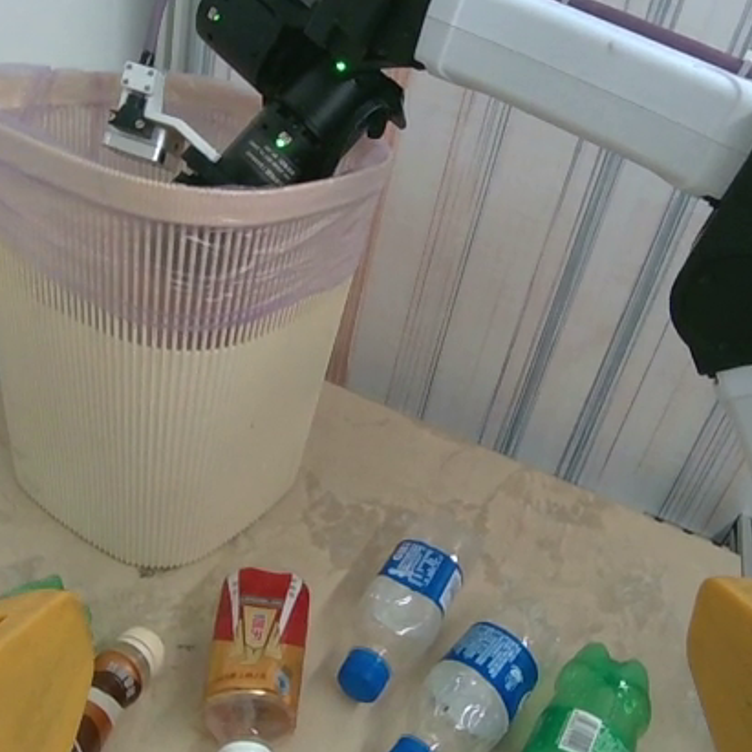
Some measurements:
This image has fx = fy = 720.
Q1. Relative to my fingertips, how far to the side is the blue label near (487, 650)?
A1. 6.8cm right.

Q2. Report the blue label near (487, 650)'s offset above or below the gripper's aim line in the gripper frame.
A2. 29.7cm down.

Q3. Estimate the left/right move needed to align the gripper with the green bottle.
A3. 11.4cm right.

